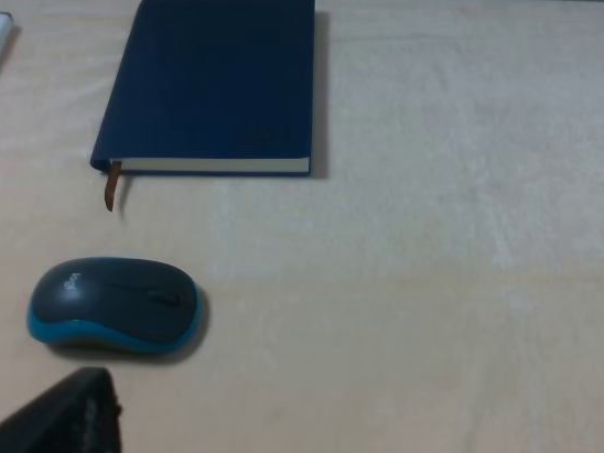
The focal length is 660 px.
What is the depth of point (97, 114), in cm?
52.6
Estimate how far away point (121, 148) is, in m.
0.481
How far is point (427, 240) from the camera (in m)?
0.461
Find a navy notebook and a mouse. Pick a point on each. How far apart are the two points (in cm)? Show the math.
Navy notebook: at (212, 95), depth ≈ 51.8 cm
Mouse: at (123, 304), depth ≈ 37.8 cm
Difference in the image plane ≈ 15.1 cm
Depth difference = 51.8 − 37.8 = 14.0 cm
Straight-line distance = √(difference in the image plane² + depth difference²) = √(15.1² + 14.0²) = 20.6 cm
